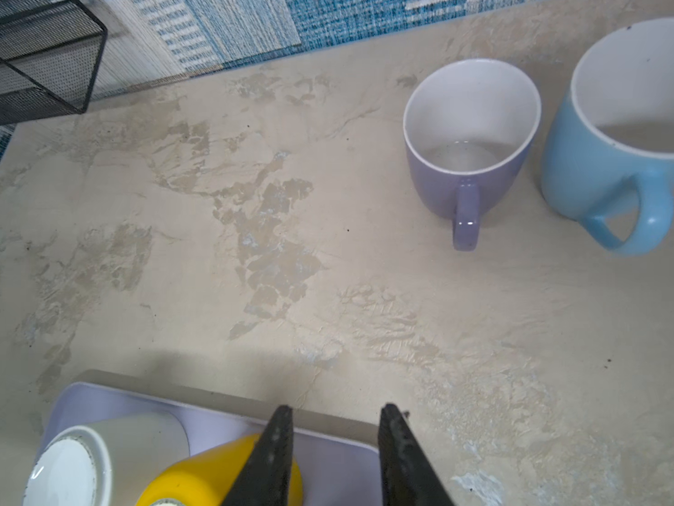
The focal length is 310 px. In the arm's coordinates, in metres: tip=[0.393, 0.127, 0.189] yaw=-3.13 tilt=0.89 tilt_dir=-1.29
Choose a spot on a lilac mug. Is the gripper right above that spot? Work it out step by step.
Lilac mug: pixel (473, 111)
Spot straight below the gripper: (399, 399)
Offset right in the picture: about 0.083 m
Offset up in the picture: about 0.207 m
Picture right, in the arm's axes = (cos(yaw), sin(yaw)) = (cos(-3.13), sin(-3.13)) = (-1.000, -0.012)
Picture up, in the arm's axes = (-sin(yaw), cos(yaw)) = (0.012, -1.000)
Move = offset right * picture right + offset up * picture up = 0.083 * (-1.000, -0.012) + 0.207 * (0.012, -1.000) = (-0.081, -0.208) m
Target = tip + move = (0.393, 0.127) + (-0.081, -0.208) = (0.312, -0.081) m
Distance to move = sqrt((-0.081)^2 + (-0.208)^2) = 0.223 m
Lined up (within 0.02 m)? 0.223 >= 0.02, so no
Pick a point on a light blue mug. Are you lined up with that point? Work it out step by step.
Light blue mug: pixel (673, 92)
Spot straight below the gripper: (399, 399)
Offset right in the picture: about 0.190 m
Offset up in the picture: about 0.167 m
Picture right, in the arm's axes = (cos(yaw), sin(yaw)) = (cos(-3.13), sin(-3.13)) = (-1.000, -0.012)
Picture up, in the arm's axes = (-sin(yaw), cos(yaw)) = (0.012, -1.000)
Move = offset right * picture right + offset up * picture up = 0.190 * (-1.000, -0.012) + 0.167 * (0.012, -1.000) = (-0.188, -0.169) m
Target = tip + move = (0.393, 0.127) + (-0.188, -0.169) = (0.205, -0.042) m
Distance to move = sqrt((-0.188)^2 + (-0.169)^2) = 0.253 m
Lined up (within 0.02 m)? 0.253 >= 0.02, so no
